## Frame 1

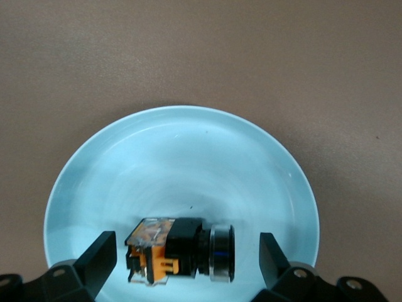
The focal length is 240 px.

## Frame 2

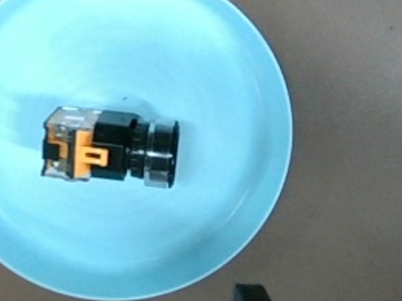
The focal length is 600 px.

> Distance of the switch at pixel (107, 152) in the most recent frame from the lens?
Close to 29.1 cm.
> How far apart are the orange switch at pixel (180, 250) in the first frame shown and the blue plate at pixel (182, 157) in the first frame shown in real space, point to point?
I get 6.0 cm.
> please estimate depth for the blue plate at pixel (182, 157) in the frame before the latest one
It's 16.8 cm away.
